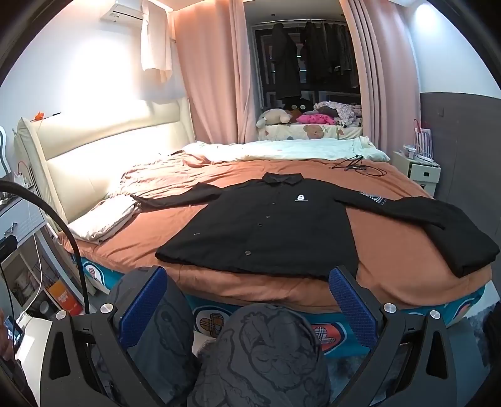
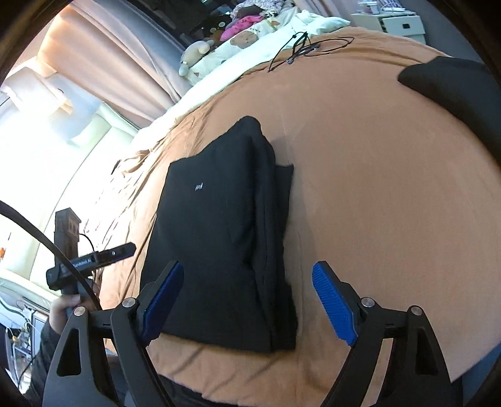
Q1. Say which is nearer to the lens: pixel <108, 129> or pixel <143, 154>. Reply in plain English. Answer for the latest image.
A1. Pixel <143, 154> is nearer the lens.

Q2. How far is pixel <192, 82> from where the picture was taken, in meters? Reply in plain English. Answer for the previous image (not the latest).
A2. It's about 1.67 meters away.

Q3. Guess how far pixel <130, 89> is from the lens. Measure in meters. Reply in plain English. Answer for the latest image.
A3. 1.18 meters from the camera.

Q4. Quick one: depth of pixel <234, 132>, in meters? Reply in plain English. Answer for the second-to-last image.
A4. Estimated at 1.92 meters.

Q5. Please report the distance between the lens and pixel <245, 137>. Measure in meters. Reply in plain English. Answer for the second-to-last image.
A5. Approximately 1.92 meters.

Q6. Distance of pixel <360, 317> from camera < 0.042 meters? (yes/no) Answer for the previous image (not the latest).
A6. No.

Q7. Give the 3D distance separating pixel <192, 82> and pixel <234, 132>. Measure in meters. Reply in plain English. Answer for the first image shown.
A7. About 0.76 meters.

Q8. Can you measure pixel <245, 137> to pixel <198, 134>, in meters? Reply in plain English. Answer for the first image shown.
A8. Roughly 0.51 meters.

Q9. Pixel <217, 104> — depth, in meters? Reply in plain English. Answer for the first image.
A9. Roughly 1.79 meters.

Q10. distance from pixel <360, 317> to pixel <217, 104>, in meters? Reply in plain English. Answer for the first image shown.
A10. That's roughly 2.12 meters.

